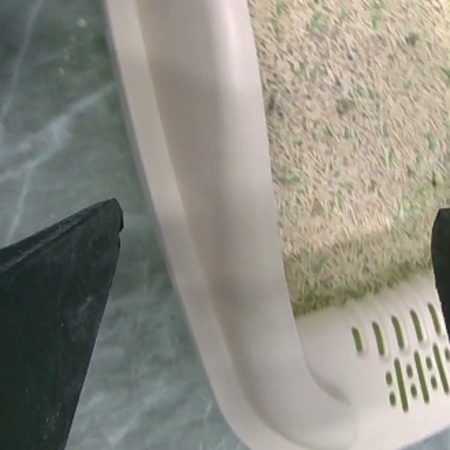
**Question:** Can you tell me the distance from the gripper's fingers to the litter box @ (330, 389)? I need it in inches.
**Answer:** about 5.1 inches

